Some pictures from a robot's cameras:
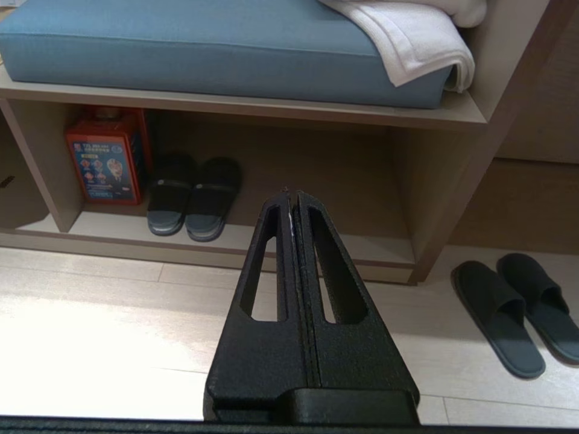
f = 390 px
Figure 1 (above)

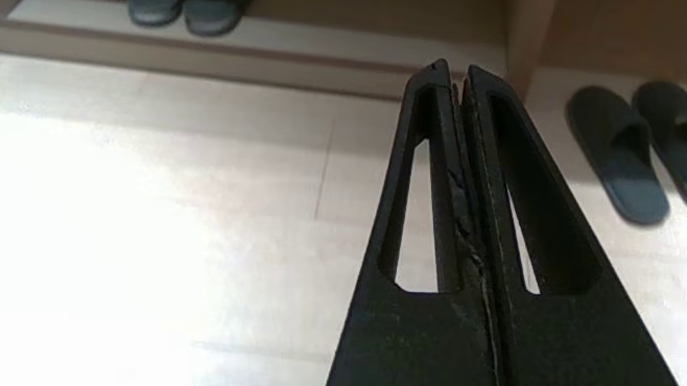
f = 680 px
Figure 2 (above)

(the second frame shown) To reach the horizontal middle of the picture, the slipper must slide left.
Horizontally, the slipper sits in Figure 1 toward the right.
